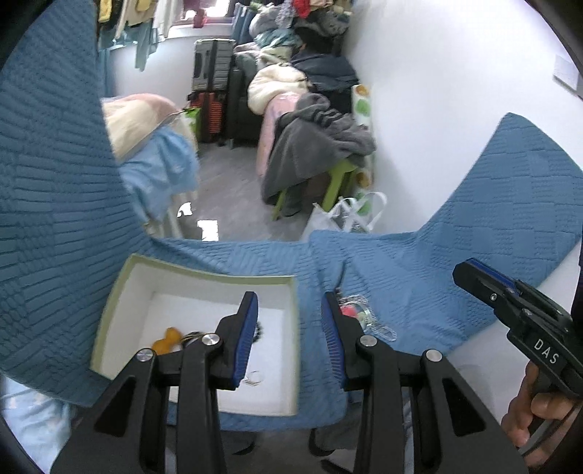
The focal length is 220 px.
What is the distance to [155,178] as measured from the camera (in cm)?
44.3

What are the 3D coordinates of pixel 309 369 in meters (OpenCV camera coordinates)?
(0.033, 0.202, 0.311)

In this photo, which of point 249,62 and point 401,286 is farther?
point 249,62

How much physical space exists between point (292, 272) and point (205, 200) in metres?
0.899

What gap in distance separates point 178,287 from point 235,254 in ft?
0.475

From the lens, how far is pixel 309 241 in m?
0.505

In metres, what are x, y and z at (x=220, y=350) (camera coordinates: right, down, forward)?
(-0.025, 0.041, 0.074)

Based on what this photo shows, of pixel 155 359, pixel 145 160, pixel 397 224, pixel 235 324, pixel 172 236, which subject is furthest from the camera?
pixel 397 224

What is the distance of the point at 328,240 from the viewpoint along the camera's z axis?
50.8 cm

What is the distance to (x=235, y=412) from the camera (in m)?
0.241

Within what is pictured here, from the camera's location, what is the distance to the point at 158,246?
1.322 feet

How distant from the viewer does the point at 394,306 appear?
16.78 inches

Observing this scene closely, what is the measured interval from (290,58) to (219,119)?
2.244 feet

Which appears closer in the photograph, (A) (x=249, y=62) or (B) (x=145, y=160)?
(B) (x=145, y=160)

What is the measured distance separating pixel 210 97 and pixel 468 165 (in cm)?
155.3

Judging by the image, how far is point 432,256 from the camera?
1.732 ft

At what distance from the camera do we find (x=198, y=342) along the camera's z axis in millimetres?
74

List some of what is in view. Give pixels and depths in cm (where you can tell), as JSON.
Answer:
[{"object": "open box", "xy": [109, 314], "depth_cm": 20.7}, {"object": "blue cloth", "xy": [55, 219]}, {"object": "small ring", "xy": [255, 377]}]
